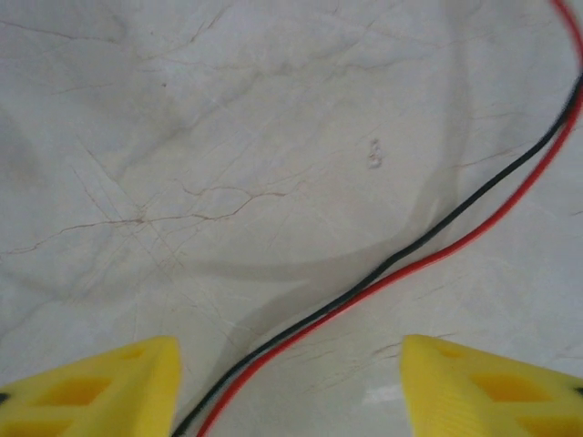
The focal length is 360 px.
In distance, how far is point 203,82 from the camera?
0.433 ft

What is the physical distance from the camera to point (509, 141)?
0.466 feet

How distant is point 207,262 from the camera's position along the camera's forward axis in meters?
0.125

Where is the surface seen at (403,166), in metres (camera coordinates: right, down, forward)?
(0.045, -0.020, 0.136)

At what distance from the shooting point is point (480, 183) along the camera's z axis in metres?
0.139

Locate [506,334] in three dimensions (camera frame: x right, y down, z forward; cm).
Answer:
(8.3, 4.3, 13.3)

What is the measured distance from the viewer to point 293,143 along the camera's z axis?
0.436ft

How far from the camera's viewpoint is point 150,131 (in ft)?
0.420

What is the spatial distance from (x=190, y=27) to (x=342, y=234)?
0.315ft

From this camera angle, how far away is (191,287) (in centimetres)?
12.4

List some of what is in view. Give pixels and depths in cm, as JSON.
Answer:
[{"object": "worktop", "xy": [229, 137], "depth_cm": 13.1}]

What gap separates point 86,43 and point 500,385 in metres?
0.162

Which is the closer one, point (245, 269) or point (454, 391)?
point (454, 391)

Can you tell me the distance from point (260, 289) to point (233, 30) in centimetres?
9.8

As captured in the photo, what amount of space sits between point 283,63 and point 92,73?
0.229ft

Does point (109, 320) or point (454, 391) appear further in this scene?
point (109, 320)

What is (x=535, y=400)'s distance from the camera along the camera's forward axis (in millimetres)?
65

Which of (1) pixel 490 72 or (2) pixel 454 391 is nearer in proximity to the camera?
(2) pixel 454 391
